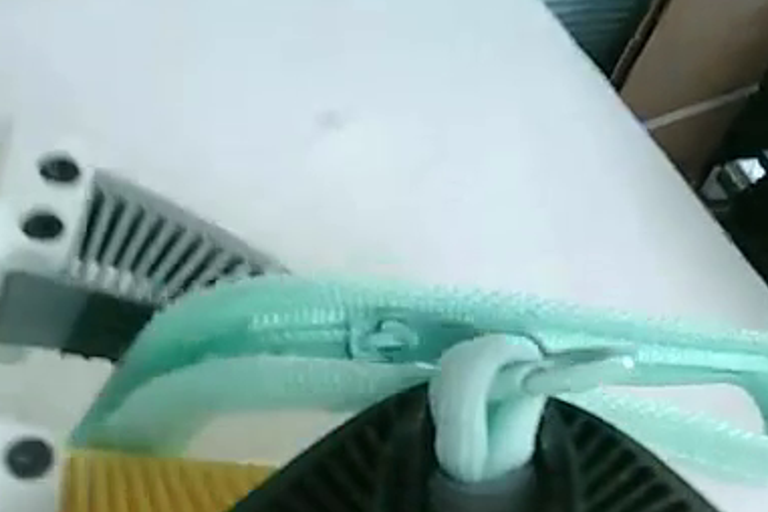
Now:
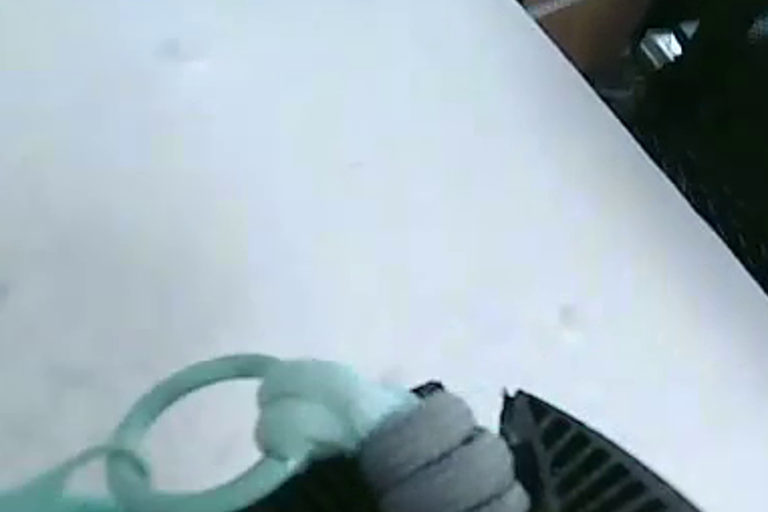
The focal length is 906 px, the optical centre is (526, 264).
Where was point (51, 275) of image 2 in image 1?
hidden
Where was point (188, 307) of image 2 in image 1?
hidden
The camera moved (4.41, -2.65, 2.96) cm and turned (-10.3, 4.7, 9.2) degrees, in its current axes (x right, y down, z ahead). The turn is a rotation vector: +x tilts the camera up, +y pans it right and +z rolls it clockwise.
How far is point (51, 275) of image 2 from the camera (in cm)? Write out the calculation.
Same point in image 1: hidden, so can't triangulate
Depth by eye: about 33.9 cm
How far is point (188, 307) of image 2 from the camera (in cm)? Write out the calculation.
Same point in image 1: hidden, so can't triangulate
Depth by eye: about 35.6 cm
